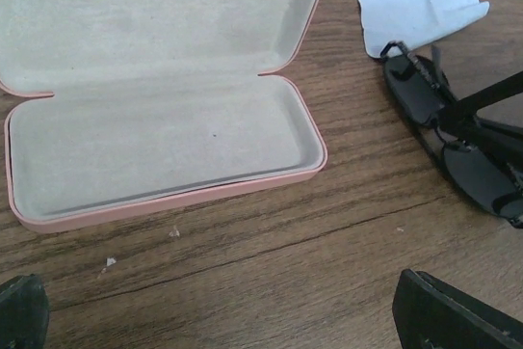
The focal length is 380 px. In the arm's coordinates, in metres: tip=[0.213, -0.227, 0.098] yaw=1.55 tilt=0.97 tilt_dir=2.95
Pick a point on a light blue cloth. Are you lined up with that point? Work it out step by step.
Light blue cloth: at (414, 6)
Going straight down, the gripper lands at: (174, 329)
Gap right in the picture ≈ 0.200 m
Gap up in the picture ≈ 0.264 m
Picture right, in the arm's axes = (cos(yaw), sin(yaw)) = (cos(1.55), sin(1.55)) = (0.021, 1.000)
Picture up, in the arm's axes = (-sin(yaw), cos(yaw)) = (-1.000, 0.021)
Move = gap right × picture right + gap up × picture up = 0.200 × (0.021, 1.000) + 0.264 × (-1.000, 0.021) = (-0.260, 0.206) m
New position = tip + move = (0.213, -0.227) + (-0.260, 0.206) = (-0.047, -0.021) m
Distance to move = √((-0.260)² + 0.206²) = 0.332 m
Lined up (within 0.02 m)? 0.332 ≥ 0.02, so no
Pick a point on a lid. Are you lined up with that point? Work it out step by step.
Lid: at (65, 19)
Going straight down, the gripper lands at: (174, 329)
Gap right in the picture ≈ -0.064 m
Gap up in the picture ≈ 0.126 m
Picture right, in the arm's axes = (cos(yaw), sin(yaw)) = (cos(1.55), sin(1.55)) = (0.021, 1.000)
Picture up, in the arm's axes = (-sin(yaw), cos(yaw)) = (-1.000, 0.021)
Move = gap right × picture right + gap up × picture up = -0.064 × (0.021, 1.000) + 0.126 × (-1.000, 0.021) = (-0.127, -0.061) m
New position = tip + move = (0.213, -0.227) + (-0.127, -0.061) = (0.086, -0.288) m
Distance to move = √((-0.127)² + (-0.061)²) = 0.141 m
Lined up (within 0.02 m)? 0.141 ≥ 0.02, so no
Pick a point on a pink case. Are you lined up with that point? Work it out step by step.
Pink case: at (144, 54)
Going straight down, the gripper lands at: (174, 329)
Gap right in the picture ≈ -0.027 m
Gap up in the picture ≈ 0.135 m
Picture right, in the arm's axes = (cos(yaw), sin(yaw)) = (cos(1.55), sin(1.55)) = (0.021, 1.000)
Picture up, in the arm's axes = (-sin(yaw), cos(yaw)) = (-1.000, 0.021)
Move = gap right × picture right + gap up × picture up = -0.027 × (0.021, 1.000) + 0.135 × (-1.000, 0.021) = (-0.136, -0.024) m
New position = tip + move = (0.213, -0.227) + (-0.136, -0.024) = (0.077, -0.251) m
Distance to move = √((-0.136)² + (-0.024)²) = 0.138 m
Lined up (within 0.02 m)? 0.138 ≥ 0.02, so no
